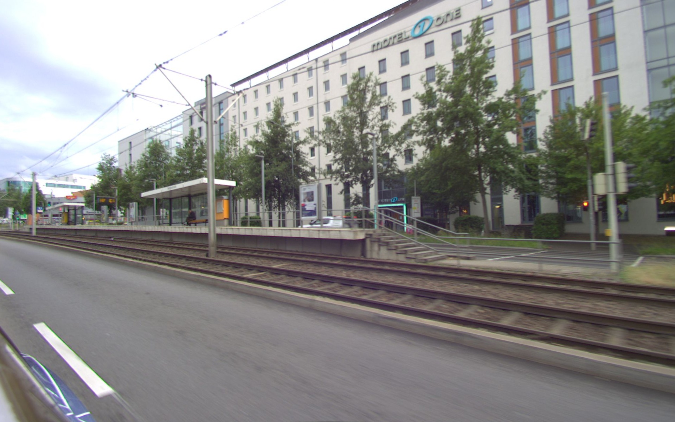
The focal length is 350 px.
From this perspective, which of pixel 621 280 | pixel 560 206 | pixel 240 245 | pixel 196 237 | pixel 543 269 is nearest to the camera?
pixel 621 280

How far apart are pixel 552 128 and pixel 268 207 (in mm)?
29563

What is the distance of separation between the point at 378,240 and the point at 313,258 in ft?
8.79

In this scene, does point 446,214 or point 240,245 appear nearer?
point 240,245

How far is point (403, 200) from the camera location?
121 feet

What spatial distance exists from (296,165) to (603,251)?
26458mm

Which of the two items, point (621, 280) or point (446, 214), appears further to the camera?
point (446, 214)

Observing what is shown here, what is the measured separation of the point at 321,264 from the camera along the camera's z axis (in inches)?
460

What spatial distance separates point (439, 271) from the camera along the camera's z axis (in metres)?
10.5

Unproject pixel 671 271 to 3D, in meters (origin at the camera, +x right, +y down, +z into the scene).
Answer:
(8.54, 1.50, 8.84)

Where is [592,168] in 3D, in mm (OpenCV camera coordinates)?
(17161, -2650, 23152)

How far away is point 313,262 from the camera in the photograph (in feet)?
44.1

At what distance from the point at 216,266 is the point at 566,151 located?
24040mm

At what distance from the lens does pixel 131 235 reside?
31801 millimetres

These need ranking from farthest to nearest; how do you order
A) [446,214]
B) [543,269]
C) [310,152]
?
1. [310,152]
2. [446,214]
3. [543,269]

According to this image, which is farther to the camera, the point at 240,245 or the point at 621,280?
the point at 240,245

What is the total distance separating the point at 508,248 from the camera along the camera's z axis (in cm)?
2151

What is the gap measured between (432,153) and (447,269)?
22.8 metres

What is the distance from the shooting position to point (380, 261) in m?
13.1

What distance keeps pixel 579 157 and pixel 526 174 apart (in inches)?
131

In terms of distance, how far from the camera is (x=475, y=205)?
3347 cm

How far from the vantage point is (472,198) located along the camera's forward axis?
27.5 meters

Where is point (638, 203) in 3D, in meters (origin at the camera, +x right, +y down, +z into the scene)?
(22.79, -0.50, 26.12)
